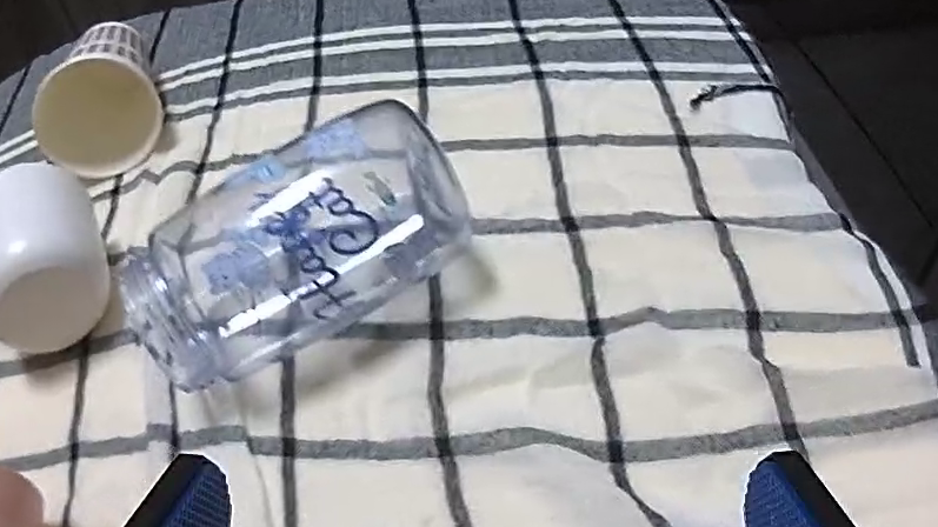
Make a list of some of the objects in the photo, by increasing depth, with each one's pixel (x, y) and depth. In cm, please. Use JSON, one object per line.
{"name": "clear plastic bottle", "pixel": [307, 240], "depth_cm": 23.0}
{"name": "paper cup", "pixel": [97, 114], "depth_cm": 34.3}

